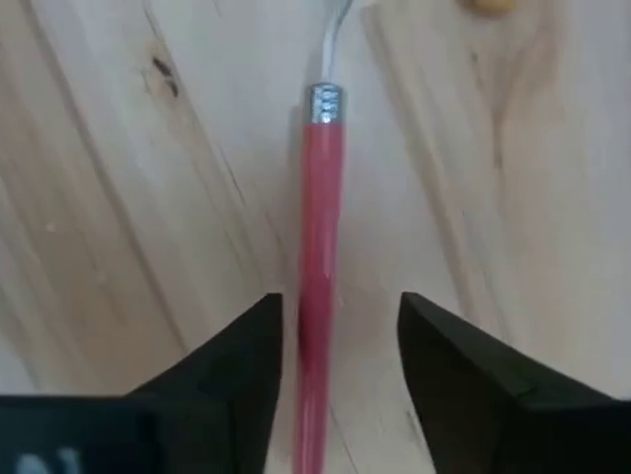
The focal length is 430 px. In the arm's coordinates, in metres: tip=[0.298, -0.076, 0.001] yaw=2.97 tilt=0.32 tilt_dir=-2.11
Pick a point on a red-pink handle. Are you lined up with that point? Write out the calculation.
Red-pink handle: at (320, 263)
Spot straight below the gripper: (337, 307)
Error right in the image ≈ -0.005 m
Error up in the image ≈ 0.012 m
Image right, in the arm's axes = (cos(yaw), sin(yaw)) = (cos(2.97), sin(2.97)) = (-0.985, 0.171)
Image up, in the arm's axes = (-sin(yaw), cos(yaw)) = (-0.171, -0.985)
Move = error right × image right + error up × image up = -0.005 × (-0.985, 0.171) + 0.012 × (-0.171, -0.985) = (0.003, -0.013) m
Goal = tip + move = (0.298, -0.076) + (0.003, -0.013) = (0.301, -0.089) m
Length of the move = √(0.003² + (-0.013)²) = 0.013 m
Lined up (within 0.02 m)? 0.013 < 0.02, so yes
